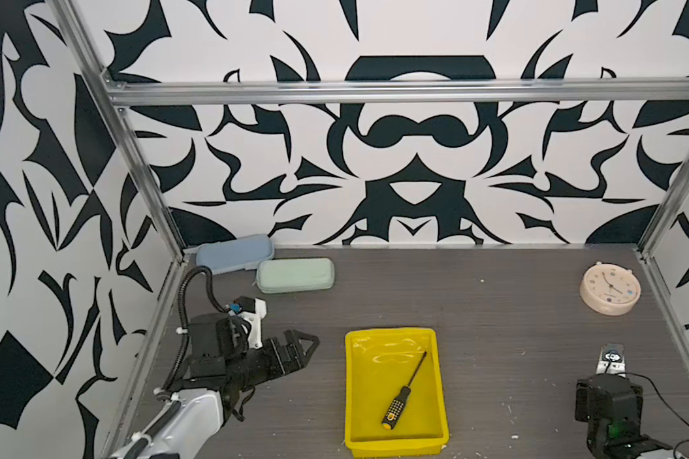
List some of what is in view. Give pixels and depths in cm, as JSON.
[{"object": "black yellow screwdriver", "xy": [394, 409], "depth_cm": 93.0}, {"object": "pink round alarm clock", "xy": [609, 289], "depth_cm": 112.2}, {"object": "green glasses case", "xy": [273, 277], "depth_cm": 114.5}, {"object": "yellow plastic bin", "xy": [397, 403], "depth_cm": 93.3}]
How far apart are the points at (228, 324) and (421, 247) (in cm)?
62.5
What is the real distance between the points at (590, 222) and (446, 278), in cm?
39.3
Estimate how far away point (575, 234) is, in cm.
125.9
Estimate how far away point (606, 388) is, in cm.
70.4
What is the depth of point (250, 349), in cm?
80.0
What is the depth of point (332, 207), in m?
1.19
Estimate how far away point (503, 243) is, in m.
1.28
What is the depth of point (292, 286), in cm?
113.6
